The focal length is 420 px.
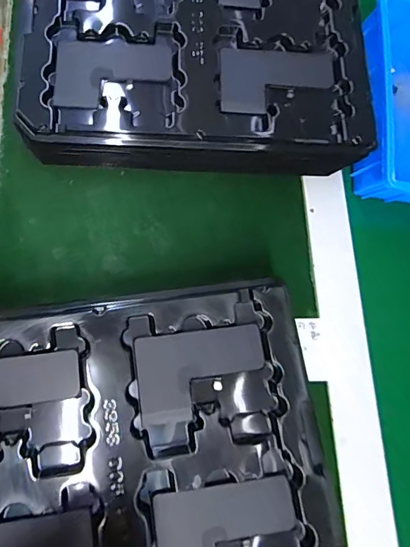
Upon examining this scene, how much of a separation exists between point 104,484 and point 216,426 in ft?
0.278

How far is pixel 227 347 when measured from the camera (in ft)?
1.130

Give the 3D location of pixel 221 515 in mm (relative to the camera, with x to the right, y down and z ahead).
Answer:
(4, 156, 342)

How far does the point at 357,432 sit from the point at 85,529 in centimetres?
23.3

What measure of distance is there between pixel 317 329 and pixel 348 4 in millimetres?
288

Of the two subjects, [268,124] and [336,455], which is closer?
[268,124]

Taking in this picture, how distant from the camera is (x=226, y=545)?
0.340 m

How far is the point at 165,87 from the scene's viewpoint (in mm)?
319

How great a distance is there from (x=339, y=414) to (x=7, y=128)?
384 millimetres

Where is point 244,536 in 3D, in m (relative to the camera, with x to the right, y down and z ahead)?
(0.020, 0.167, 0.344)

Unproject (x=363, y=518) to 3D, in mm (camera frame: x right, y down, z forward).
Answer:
(116, 180, 419)

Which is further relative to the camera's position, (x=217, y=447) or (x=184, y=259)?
(x=184, y=259)

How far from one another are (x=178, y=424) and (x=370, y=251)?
377mm

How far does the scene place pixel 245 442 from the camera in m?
0.339

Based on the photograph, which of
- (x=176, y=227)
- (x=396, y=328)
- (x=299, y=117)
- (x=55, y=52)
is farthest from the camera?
(x=396, y=328)

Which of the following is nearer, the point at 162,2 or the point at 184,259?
the point at 162,2

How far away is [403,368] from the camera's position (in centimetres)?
58.8

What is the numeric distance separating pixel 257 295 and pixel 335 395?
0.128 metres

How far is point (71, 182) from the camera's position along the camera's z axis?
0.368m

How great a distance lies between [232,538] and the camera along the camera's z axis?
1.119 ft

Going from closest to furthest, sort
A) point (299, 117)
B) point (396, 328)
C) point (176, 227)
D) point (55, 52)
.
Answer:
point (55, 52), point (299, 117), point (176, 227), point (396, 328)

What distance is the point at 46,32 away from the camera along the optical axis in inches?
11.32

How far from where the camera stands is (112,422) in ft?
1.041
